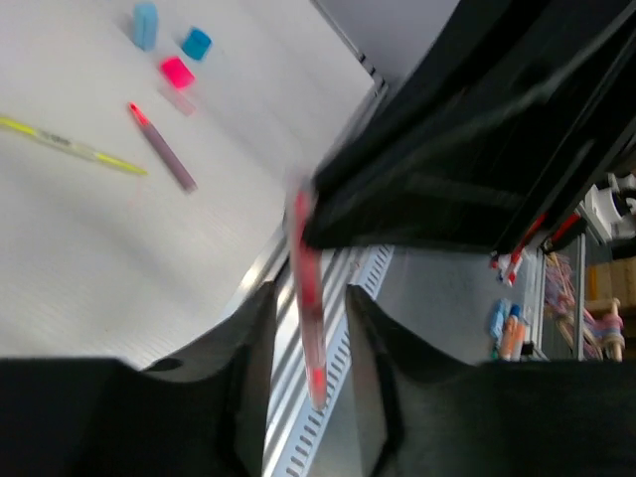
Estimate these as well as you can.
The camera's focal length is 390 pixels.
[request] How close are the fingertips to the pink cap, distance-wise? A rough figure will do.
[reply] The distance from the fingertips to the pink cap is 37 cm.
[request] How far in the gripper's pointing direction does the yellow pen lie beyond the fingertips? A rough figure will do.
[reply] The axial distance from the jaws to the yellow pen is 20 cm.
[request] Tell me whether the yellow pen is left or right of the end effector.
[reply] Relative to my fingers, the yellow pen is on my left.
